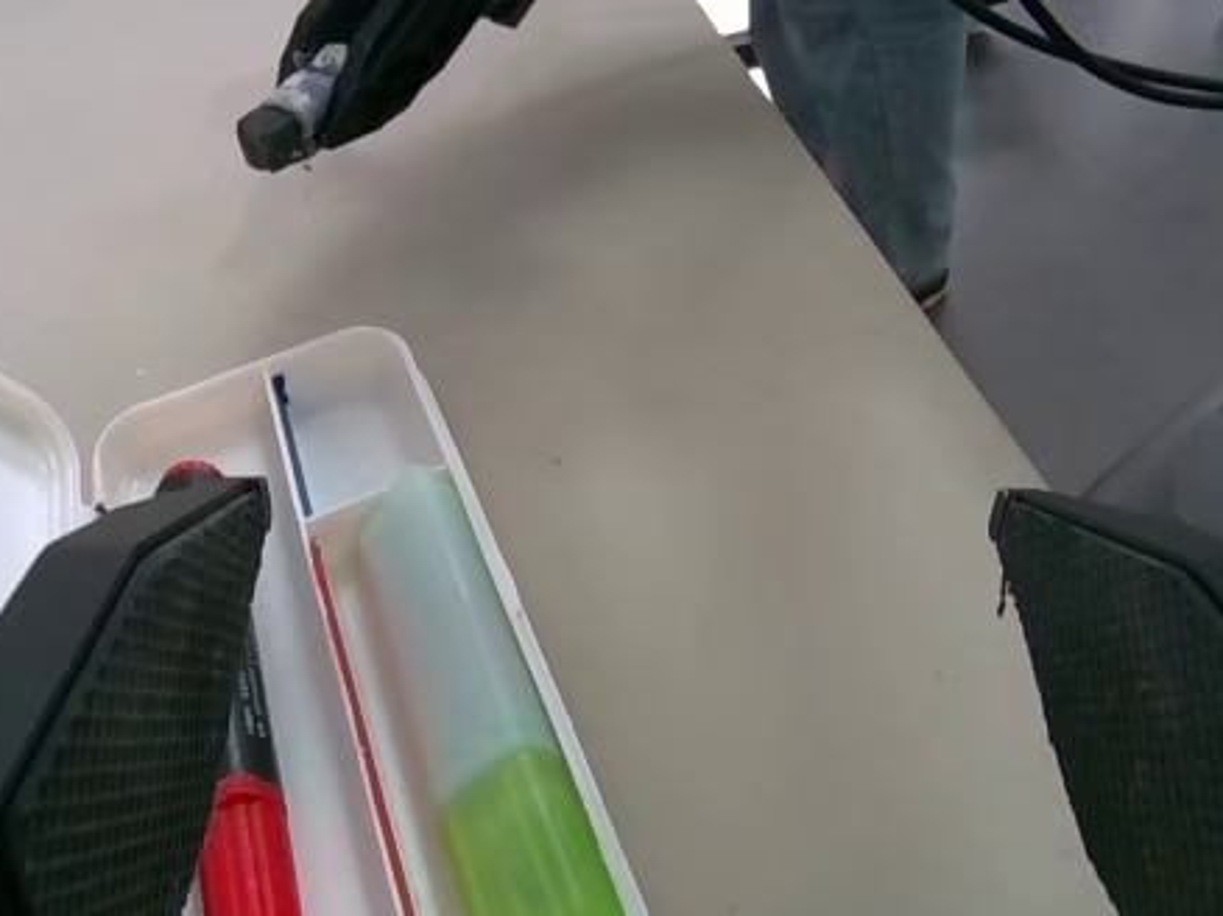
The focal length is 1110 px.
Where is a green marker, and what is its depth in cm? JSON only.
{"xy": [492, 777], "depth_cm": 20.4}
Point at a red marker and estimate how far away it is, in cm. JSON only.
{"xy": [241, 816], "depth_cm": 20.8}
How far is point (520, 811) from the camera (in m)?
0.197
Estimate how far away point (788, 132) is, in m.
0.359
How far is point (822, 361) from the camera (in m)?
0.285
